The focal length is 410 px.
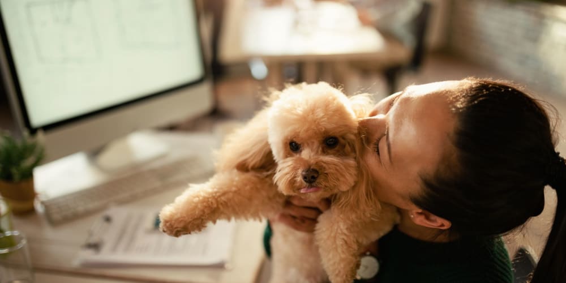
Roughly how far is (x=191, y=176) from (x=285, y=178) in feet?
2.04

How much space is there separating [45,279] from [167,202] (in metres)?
0.35

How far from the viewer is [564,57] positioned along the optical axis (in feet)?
11.6

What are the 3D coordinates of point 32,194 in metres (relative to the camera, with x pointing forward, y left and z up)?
(1.13, 0.68, -0.15)

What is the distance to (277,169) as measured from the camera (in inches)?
30.5

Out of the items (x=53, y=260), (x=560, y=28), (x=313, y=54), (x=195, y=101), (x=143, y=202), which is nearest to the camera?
(x=53, y=260)

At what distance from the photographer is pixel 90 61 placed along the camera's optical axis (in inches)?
45.3

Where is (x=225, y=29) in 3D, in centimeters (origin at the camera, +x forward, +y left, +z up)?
(358, 50, 97)

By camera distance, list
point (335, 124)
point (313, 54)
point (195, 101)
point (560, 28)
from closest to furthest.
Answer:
1. point (335, 124)
2. point (195, 101)
3. point (313, 54)
4. point (560, 28)

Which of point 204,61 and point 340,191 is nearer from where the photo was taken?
point 340,191

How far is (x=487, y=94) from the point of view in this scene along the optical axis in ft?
1.97

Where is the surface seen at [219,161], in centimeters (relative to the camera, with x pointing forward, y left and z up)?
(90, 14, -4)

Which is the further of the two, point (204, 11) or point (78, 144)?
point (204, 11)

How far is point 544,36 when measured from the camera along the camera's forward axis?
3.74 meters

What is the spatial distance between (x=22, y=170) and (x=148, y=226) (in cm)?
35

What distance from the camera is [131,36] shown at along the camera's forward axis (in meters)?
1.20

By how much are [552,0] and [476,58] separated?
95 cm

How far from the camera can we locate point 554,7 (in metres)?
3.67

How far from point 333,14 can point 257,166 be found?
2.57m

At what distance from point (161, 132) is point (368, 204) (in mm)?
1083

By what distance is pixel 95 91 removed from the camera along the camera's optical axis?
3.87 feet

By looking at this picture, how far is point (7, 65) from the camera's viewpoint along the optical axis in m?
1.02

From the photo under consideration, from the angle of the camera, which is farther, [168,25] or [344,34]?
[344,34]
